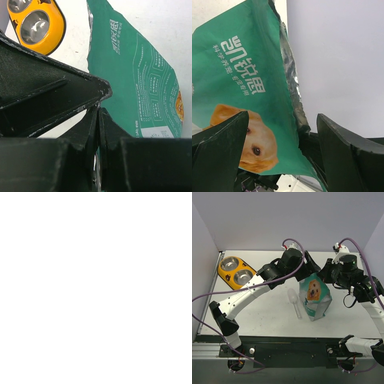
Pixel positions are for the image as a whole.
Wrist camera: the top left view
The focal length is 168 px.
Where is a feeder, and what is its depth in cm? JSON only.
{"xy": [51, 38], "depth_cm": 60.0}
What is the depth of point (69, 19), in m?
0.629
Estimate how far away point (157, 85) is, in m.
0.236
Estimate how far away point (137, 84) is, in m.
0.206
